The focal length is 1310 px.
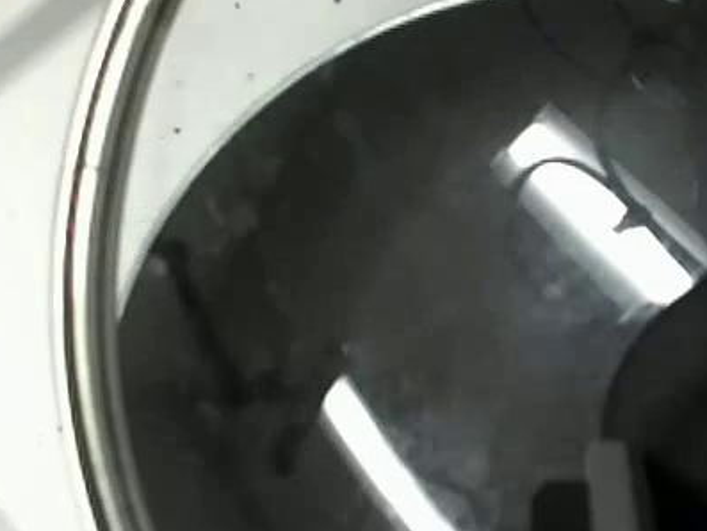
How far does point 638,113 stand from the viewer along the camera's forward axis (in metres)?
0.199

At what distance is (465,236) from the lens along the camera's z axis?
0.700 ft

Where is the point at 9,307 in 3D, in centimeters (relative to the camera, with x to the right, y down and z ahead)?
(-10.5, 1.4, 43.5)

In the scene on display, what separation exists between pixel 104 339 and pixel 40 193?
19.2 centimetres

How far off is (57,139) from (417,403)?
224 mm

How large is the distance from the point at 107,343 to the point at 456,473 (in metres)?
0.066

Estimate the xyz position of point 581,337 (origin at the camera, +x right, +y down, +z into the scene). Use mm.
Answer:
(37, 12, 209)

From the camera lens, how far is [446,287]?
217mm

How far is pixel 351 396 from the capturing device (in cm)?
22.7

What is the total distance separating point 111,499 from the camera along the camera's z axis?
24.2cm

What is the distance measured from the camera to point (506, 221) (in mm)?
209

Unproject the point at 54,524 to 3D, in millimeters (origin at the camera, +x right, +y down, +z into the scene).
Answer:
(-98, 87, 452)

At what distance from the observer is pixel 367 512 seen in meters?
0.229

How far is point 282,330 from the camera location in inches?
9.03

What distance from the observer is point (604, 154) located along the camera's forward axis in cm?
20.2

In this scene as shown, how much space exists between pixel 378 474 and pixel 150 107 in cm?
7.3
